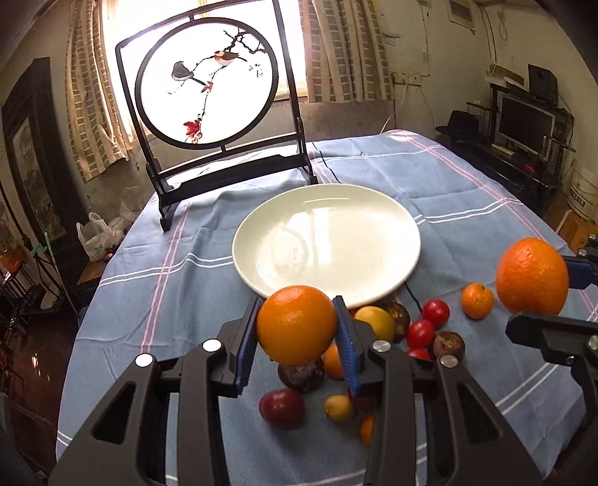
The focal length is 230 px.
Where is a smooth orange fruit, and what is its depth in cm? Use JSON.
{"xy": [298, 317], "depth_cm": 9.0}
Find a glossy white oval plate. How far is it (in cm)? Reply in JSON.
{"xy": [345, 240], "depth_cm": 32.5}
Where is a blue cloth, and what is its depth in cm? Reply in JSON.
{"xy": [167, 292], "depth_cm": 30.1}
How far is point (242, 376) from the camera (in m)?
0.070
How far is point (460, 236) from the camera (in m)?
0.297
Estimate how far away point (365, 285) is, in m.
0.259
